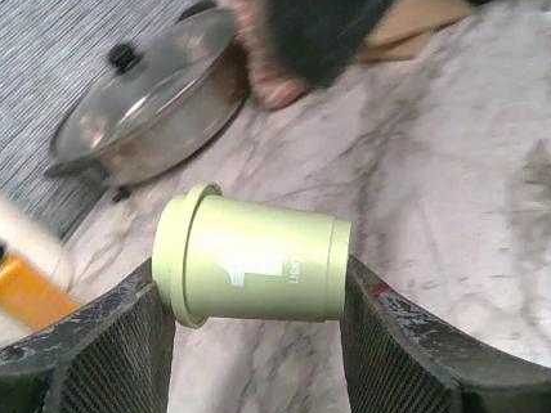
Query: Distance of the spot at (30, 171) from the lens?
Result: approx. 63.7 cm
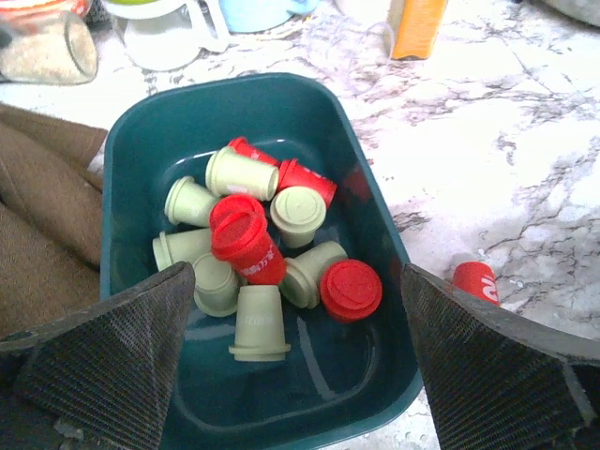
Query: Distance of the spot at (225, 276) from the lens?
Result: approx. 21.8 cm
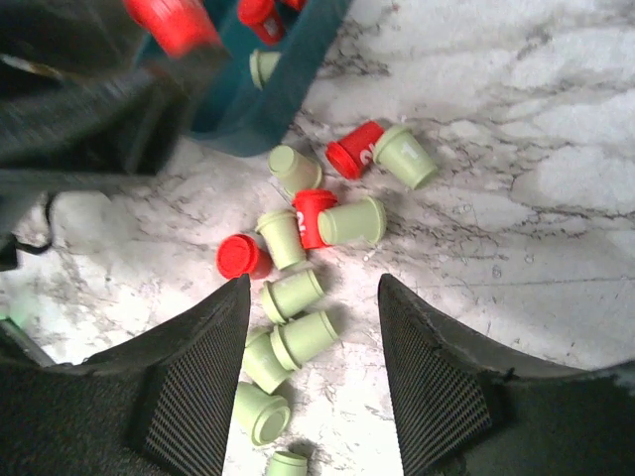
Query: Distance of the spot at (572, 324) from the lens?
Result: approx. 24.0 cm
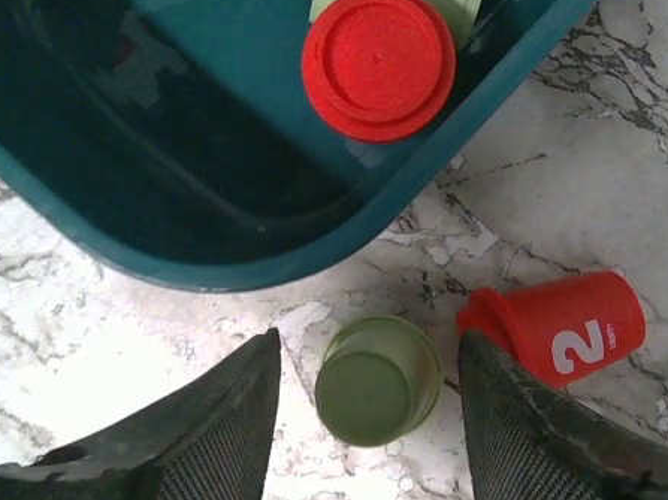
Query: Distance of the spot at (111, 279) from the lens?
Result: approx. 19.1 cm
